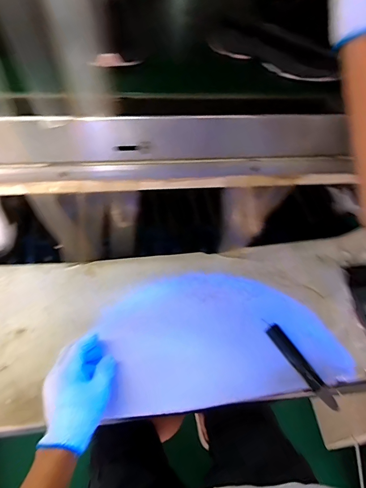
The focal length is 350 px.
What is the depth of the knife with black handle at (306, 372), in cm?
60.8
